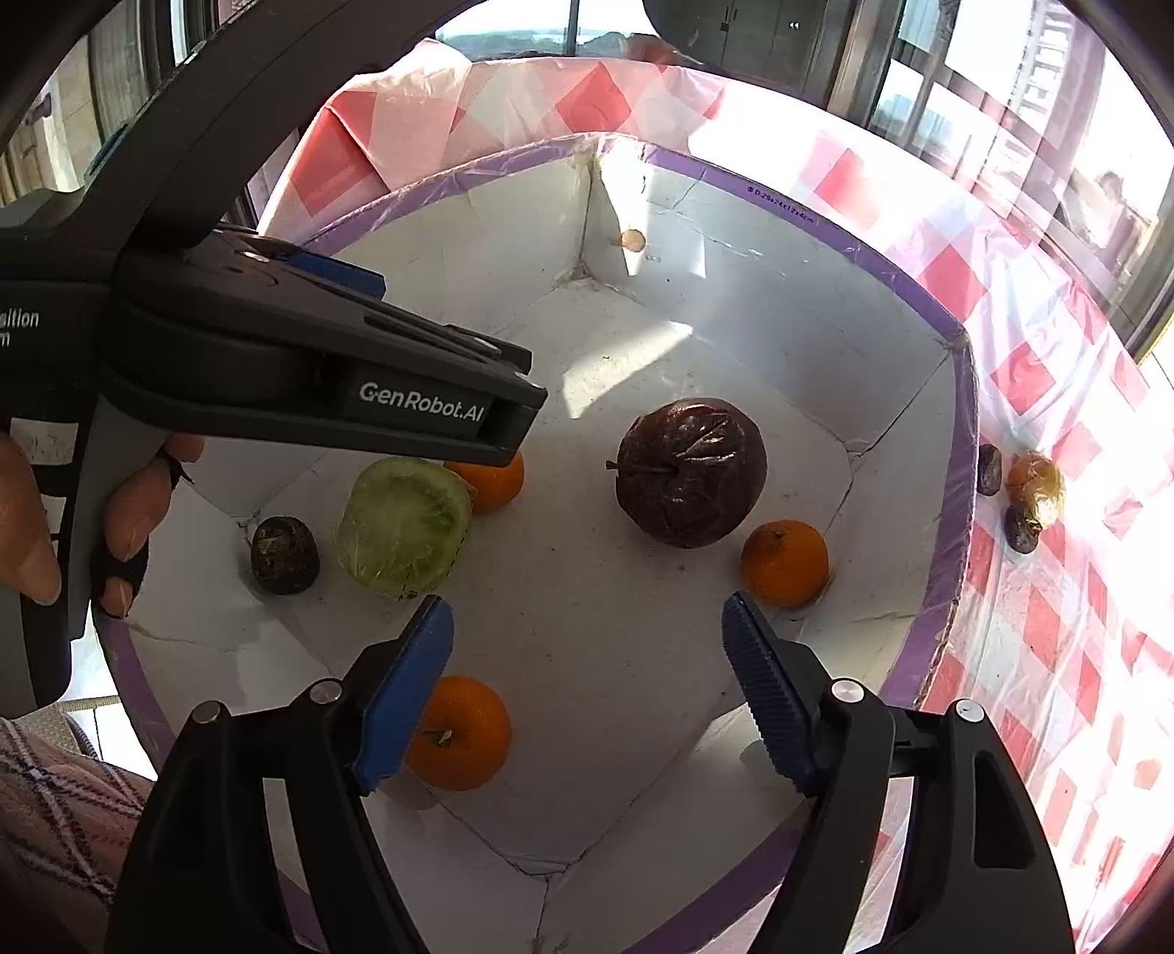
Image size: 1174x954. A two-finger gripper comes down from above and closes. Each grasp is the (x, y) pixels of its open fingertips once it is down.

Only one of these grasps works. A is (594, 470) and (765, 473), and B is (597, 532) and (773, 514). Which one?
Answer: A

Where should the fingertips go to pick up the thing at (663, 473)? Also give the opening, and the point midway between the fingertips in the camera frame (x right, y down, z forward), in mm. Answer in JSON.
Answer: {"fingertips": [[599, 440], [768, 525]], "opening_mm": 84, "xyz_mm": [41, -2, 192]}

